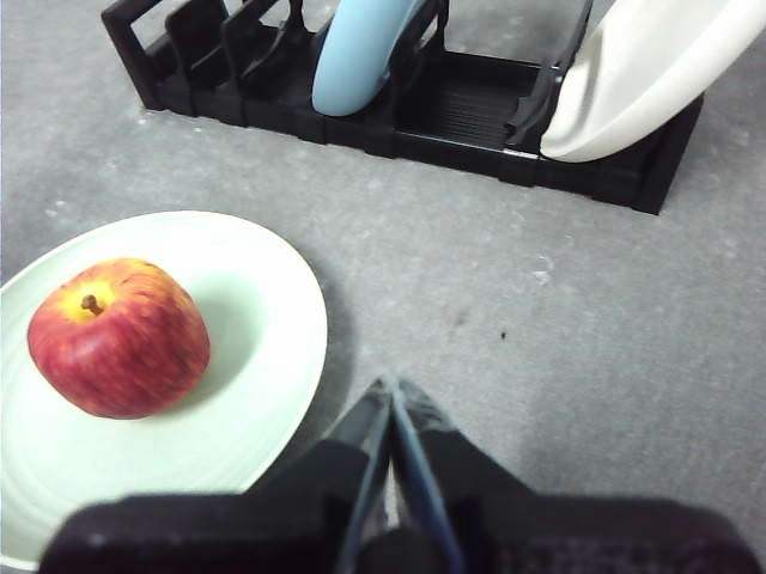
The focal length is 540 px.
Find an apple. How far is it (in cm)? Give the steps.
Location: (117, 337)
Endpoints: (69, 278), (172, 404)
Size in the image = √((172 − 69)² + (404 − 278)²) = 163 px
Real size ≈ 7.5 cm
Distance from the camera = focal length × real size ÷ size in the image = 540 × 7.5 ÷ 163 = 24.8 cm
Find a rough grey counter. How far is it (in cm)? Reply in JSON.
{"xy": [539, 335], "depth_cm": 28.8}
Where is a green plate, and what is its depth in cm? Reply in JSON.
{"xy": [257, 359], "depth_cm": 28.8}
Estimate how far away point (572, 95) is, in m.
0.382
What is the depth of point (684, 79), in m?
0.230
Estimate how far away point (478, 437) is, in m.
0.258
